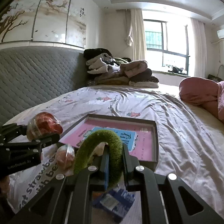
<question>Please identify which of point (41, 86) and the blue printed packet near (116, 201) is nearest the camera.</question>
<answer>The blue printed packet near (116, 201).</answer>
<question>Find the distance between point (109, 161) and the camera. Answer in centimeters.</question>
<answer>9.3 cm.</answer>
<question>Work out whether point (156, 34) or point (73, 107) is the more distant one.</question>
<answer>Point (156, 34).</answer>
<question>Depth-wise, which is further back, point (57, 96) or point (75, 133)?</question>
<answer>Point (57, 96).</answer>
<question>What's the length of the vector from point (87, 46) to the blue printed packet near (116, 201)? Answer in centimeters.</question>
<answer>232.6 cm.</answer>
